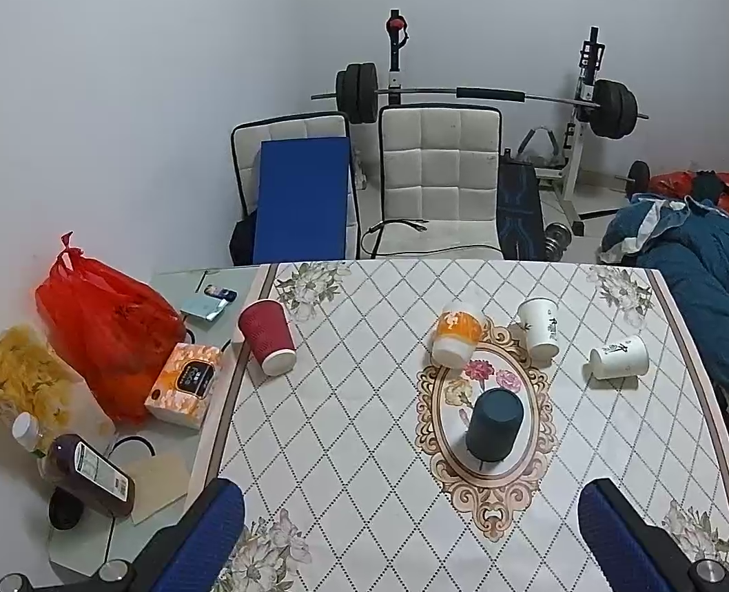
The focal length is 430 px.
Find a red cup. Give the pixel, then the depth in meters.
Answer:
(267, 337), 0.662 meters

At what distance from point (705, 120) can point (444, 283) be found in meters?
2.513

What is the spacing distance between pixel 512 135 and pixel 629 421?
208.5cm

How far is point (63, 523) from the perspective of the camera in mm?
489

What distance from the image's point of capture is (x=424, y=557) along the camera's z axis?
451mm

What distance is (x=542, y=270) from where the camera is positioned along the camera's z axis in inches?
31.83

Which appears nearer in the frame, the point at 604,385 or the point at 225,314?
the point at 604,385

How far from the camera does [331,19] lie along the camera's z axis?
1873 mm

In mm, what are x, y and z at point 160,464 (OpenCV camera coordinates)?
(-335, 255, 581)

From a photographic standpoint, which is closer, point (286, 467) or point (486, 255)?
point (286, 467)

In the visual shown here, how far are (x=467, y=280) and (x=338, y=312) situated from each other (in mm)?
254

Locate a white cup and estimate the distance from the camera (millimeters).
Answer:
[539, 327], 632 millimeters

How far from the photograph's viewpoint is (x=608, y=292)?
74.8 cm

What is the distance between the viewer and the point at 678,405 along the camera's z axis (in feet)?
1.798

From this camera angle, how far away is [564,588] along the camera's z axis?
38.8 cm

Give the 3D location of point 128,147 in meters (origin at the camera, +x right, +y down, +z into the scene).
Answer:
(-0.528, -0.346, 0.798)

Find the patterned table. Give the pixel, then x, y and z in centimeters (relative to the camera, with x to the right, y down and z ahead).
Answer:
(351, 511), at (-2.2, 28.4, 50.8)

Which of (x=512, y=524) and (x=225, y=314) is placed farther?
(x=225, y=314)

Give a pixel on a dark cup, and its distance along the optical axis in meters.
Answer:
[496, 425], 0.479 meters

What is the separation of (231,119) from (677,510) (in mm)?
1547

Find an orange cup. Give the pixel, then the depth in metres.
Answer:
[456,334], 0.625 metres

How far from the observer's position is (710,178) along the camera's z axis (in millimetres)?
1789

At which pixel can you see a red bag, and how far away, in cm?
[107, 322], 60.4 cm
